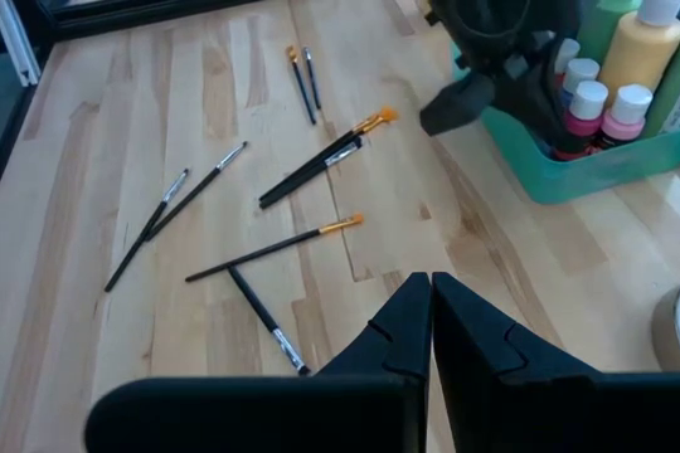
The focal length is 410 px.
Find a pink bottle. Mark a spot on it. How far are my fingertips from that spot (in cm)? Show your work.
Where the fingertips would meet: pixel (437, 294), depth ≈ 10.9 cm
Pink bottle: pixel (623, 118), depth ≈ 33.4 cm
Ahead = object depth − fingertip depth = 33.4 − 10.9 = 22.5 cm
Right of the fingertips ≈ 17.6 cm
Down from the fingertips ≈ -10.6 cm
Distance = √(ahead² + right² + down²) = √(22.5² + 17.6² + (-10.6)²) = 30.5 cm
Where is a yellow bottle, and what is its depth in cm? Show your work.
Pixel: (649, 33)
Edge pixels: (614, 37), (666, 63)
Apparent size = √((666 − 614)² + (63 − 37)²) = 58 px
True size ≈ 4.7 cm
Distance from the camera = focal length × true size ÷ apparent size = 410 × 4.7 ÷ 58 = 33.2 cm
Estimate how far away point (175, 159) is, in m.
0.464
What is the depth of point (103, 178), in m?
0.454
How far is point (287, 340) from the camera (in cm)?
33.0
